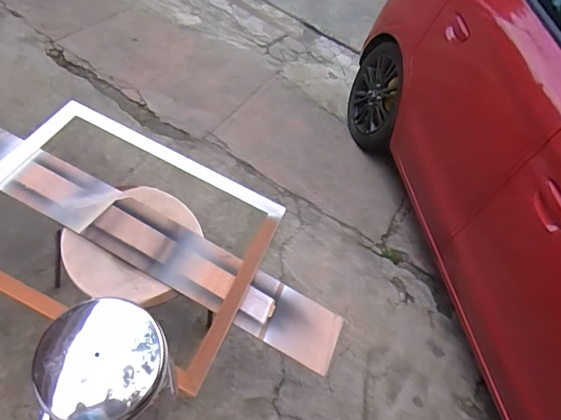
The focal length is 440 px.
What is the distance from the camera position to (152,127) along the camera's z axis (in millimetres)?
2095

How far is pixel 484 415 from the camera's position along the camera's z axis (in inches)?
65.53

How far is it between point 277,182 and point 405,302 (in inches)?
30.49

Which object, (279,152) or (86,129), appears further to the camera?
(279,152)

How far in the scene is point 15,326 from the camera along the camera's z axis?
1.32 meters

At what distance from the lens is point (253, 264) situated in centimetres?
118.4

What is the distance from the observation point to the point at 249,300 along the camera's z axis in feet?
3.89

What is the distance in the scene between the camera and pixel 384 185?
2260mm

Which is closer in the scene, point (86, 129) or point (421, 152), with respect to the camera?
point (86, 129)

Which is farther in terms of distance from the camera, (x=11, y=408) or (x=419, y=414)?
(x=419, y=414)

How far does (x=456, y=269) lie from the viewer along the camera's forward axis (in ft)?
6.75

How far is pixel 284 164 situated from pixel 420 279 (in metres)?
0.81

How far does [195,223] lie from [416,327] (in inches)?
40.83

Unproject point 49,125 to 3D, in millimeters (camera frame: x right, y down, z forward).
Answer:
(-715, -263, 1280)

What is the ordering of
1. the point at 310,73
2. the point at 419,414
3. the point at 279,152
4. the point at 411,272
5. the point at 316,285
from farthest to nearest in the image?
the point at 310,73, the point at 279,152, the point at 411,272, the point at 316,285, the point at 419,414

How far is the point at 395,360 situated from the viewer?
1.70 m

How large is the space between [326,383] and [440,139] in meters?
1.31

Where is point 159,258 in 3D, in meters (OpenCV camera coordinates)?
(-0.332, 0.133, 1.161)

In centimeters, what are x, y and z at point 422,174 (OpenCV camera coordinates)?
(68.5, -17.6, 221.8)

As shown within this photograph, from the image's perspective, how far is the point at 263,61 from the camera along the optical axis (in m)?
2.82

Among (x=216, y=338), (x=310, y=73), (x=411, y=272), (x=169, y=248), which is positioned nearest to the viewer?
(x=216, y=338)

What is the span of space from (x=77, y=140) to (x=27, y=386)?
101.2 centimetres

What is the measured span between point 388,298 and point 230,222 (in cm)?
72.1
